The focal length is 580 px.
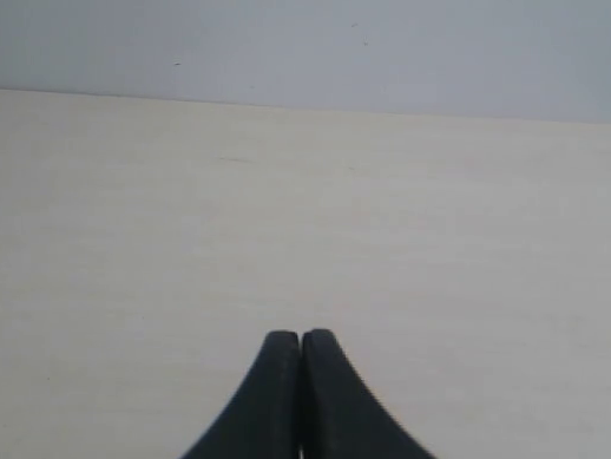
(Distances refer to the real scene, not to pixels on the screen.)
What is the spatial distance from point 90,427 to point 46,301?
10.9 centimetres

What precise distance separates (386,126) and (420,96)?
6.1 centimetres

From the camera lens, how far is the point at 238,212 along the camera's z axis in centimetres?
48.9

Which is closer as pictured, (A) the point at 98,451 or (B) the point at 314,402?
(B) the point at 314,402

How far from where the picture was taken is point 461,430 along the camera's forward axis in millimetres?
329

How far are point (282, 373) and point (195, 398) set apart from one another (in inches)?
9.98

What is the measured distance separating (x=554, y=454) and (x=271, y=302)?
0.19m

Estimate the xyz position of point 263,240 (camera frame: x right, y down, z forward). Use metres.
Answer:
(-0.033, 0.008, 0.459)

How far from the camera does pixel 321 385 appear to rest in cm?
9.4

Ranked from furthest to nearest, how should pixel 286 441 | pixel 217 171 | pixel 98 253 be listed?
pixel 217 171, pixel 98 253, pixel 286 441

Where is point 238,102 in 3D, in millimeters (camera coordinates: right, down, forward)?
(-78, -150, 678)

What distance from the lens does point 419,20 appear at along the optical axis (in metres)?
0.62

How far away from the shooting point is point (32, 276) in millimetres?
404

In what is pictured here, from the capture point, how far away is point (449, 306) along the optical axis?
0.41 m

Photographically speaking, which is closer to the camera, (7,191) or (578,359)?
(578,359)

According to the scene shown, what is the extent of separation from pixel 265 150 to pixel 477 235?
0.735 feet

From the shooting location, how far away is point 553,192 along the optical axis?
556 millimetres

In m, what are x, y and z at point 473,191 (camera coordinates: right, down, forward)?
(0.157, -0.035, 0.547)

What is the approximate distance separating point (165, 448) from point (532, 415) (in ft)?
0.67

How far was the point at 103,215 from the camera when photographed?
470 mm

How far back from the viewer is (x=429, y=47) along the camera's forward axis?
638 millimetres

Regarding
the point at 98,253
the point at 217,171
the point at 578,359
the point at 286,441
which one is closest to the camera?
the point at 286,441

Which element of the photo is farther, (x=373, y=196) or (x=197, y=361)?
(x=373, y=196)
